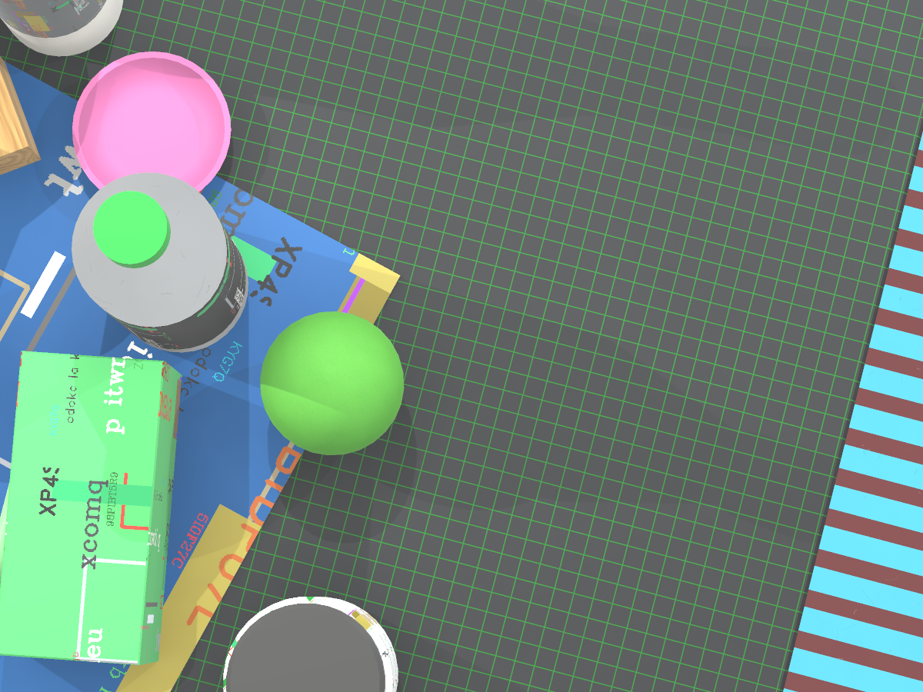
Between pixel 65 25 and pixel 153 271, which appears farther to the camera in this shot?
pixel 65 25

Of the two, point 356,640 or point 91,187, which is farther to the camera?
point 91,187

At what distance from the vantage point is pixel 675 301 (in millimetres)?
1197

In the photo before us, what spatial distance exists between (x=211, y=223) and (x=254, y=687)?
0.20 meters

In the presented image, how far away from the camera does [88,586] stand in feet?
3.64

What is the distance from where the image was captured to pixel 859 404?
181.7 centimetres

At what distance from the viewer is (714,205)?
1201 mm

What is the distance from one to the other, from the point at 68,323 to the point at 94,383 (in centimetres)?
8.3

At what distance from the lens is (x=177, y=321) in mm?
1081

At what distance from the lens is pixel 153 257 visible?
1.01m

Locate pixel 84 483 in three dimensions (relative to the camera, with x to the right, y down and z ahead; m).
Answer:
(-0.168, 0.061, 1.114)

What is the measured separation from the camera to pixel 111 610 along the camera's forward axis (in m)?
1.11

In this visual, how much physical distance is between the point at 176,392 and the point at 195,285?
0.13 meters

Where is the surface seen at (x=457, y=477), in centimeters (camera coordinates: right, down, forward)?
(-0.2, 6.3, 118.8)

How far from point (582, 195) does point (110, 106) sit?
9.10 inches

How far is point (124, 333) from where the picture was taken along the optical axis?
1.19 m

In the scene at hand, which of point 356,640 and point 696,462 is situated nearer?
point 356,640

